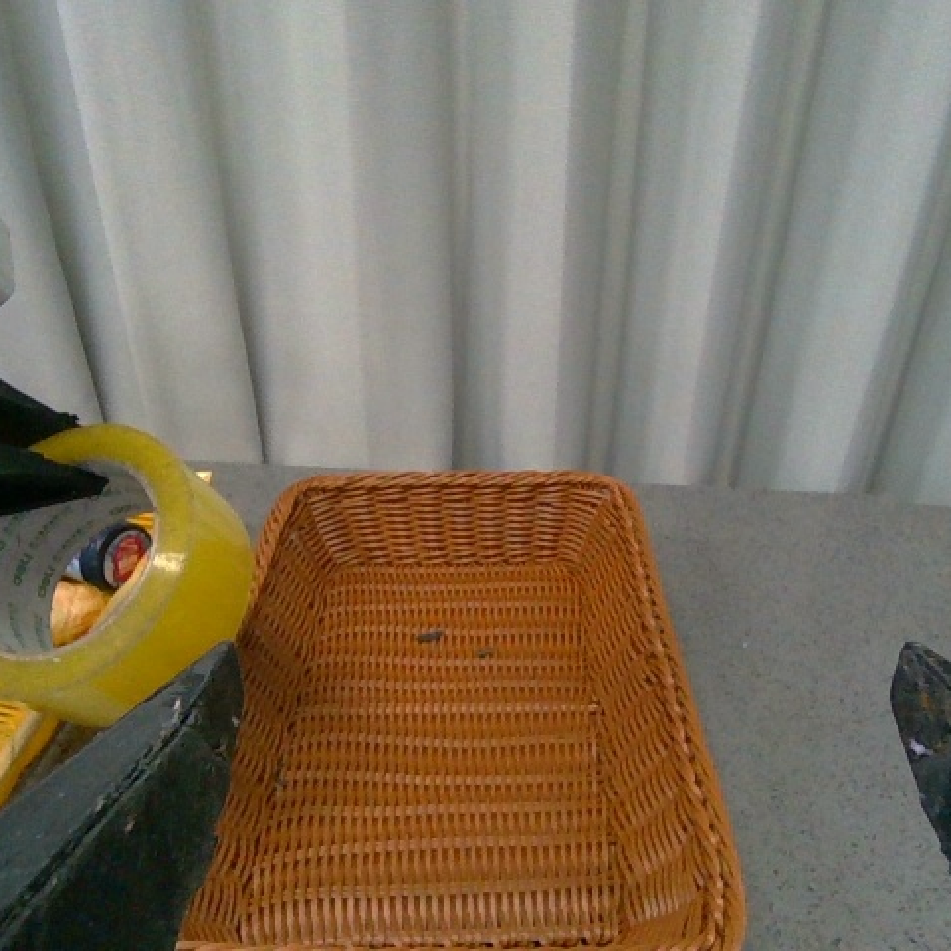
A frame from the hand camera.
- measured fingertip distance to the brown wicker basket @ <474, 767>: 336 millimetres
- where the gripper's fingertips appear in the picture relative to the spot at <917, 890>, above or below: above
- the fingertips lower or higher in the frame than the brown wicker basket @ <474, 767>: higher
